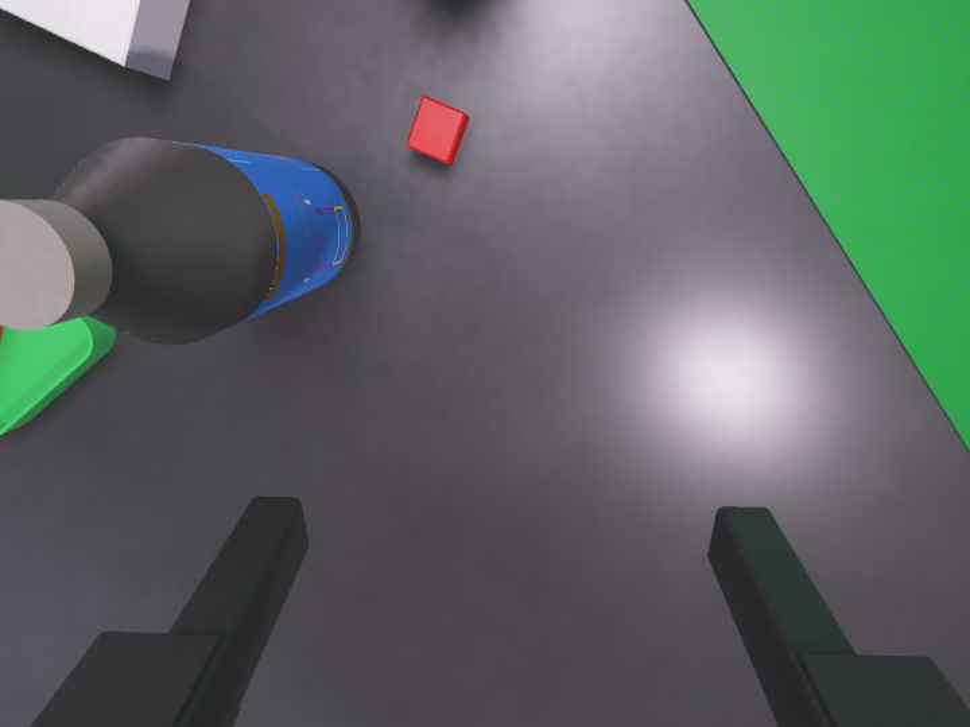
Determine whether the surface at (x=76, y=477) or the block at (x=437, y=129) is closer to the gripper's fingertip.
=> The block at (x=437, y=129)
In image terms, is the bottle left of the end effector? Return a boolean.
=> True
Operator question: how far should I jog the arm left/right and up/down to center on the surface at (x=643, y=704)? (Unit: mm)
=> Right by 93 millimeters / down by 260 millimeters
